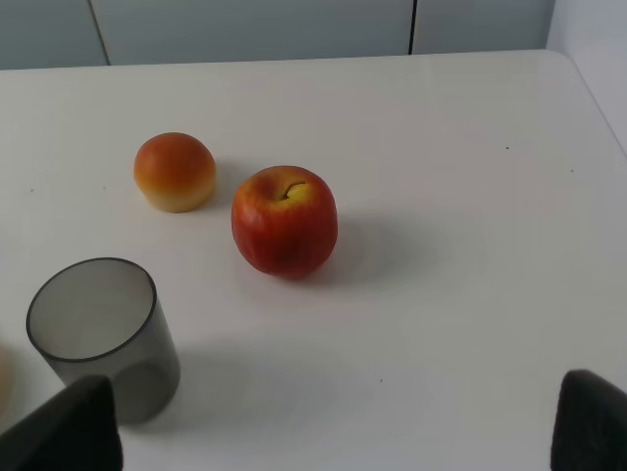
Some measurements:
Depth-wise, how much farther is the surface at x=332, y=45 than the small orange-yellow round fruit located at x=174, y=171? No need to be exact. 11 inches
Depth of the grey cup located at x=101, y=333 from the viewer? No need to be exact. 15 inches
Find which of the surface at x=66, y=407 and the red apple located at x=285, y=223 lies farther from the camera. the red apple located at x=285, y=223
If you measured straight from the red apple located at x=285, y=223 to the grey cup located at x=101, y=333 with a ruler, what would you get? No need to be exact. 5 inches
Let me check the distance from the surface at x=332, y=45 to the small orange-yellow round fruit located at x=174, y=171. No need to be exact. 15 inches
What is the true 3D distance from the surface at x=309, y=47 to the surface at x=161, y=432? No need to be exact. 22 inches
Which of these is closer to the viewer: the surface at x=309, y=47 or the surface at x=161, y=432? the surface at x=161, y=432
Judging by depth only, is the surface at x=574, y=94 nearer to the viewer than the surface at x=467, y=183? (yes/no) no
